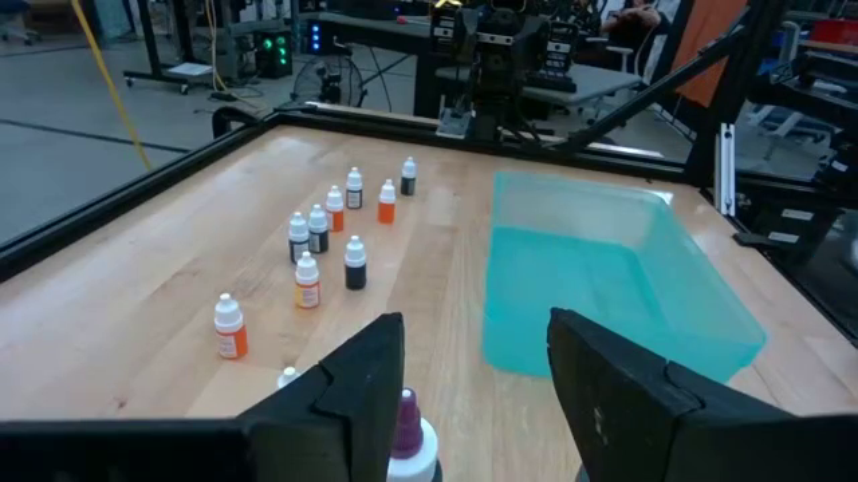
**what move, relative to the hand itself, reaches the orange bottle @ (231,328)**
Left 14.9 centimeters; down 10.0 centimeters; forward 16.3 centimeters

